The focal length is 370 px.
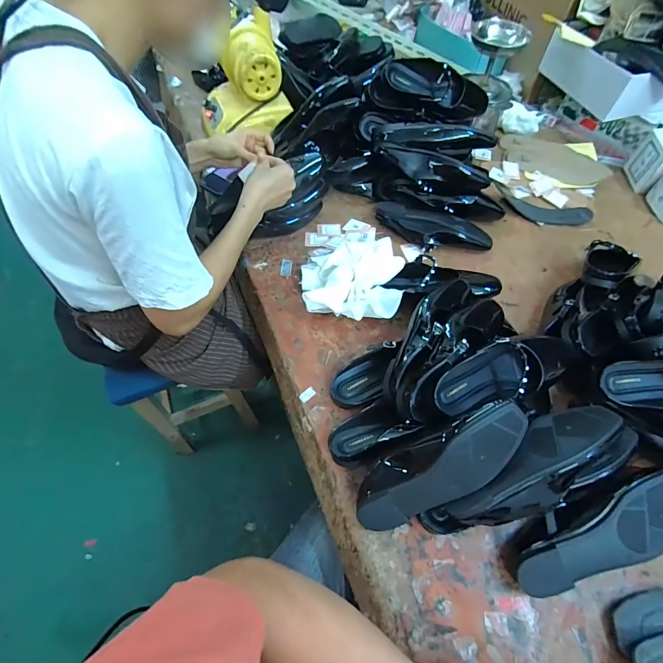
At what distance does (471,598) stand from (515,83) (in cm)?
127.3

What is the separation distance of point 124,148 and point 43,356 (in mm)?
1451

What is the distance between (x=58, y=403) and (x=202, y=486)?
0.712m

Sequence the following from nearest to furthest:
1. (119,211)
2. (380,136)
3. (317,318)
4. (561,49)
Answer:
(119,211)
(317,318)
(380,136)
(561,49)

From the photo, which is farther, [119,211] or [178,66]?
[178,66]

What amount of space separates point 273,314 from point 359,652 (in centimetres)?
48.0

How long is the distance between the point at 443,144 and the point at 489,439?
58.9cm

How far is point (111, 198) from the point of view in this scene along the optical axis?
15.02 inches

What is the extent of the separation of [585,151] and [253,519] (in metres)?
1.387

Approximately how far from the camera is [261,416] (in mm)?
1234

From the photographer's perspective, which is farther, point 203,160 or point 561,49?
point 561,49

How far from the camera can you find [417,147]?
73.7 centimetres

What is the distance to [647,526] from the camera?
432 mm

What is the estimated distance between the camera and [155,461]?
122.7 cm

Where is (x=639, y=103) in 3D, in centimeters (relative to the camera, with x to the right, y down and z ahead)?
(68.6, -50.7, 81.9)

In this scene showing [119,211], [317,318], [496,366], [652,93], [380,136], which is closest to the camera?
[119,211]

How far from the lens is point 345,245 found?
674 millimetres

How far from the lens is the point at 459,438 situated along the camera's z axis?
1.420 ft

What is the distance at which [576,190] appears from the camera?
89.7 centimetres

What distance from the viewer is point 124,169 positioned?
0.370 m

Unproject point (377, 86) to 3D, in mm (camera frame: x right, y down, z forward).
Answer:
(99, -529, 794)

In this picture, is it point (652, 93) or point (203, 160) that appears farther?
point (652, 93)

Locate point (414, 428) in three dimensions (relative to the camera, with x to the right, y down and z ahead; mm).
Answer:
(112, 131, 499)
